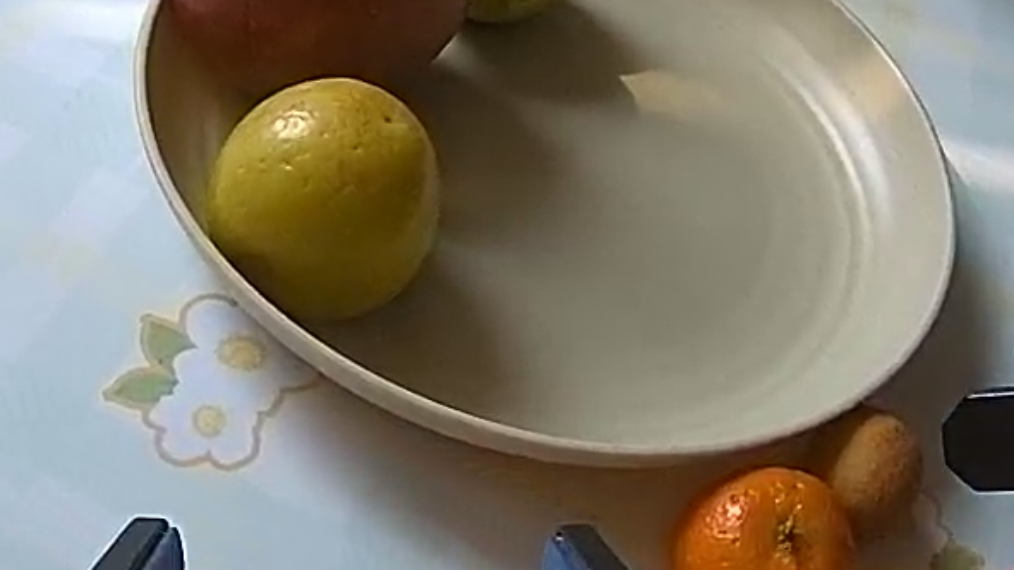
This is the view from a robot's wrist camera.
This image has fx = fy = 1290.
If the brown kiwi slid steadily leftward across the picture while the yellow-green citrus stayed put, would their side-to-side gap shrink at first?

yes

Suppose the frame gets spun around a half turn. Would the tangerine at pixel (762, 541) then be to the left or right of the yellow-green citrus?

left

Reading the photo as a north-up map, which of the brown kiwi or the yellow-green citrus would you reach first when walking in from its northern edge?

the yellow-green citrus

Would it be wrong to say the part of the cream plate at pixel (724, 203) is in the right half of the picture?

no

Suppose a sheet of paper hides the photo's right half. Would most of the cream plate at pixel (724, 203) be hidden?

yes

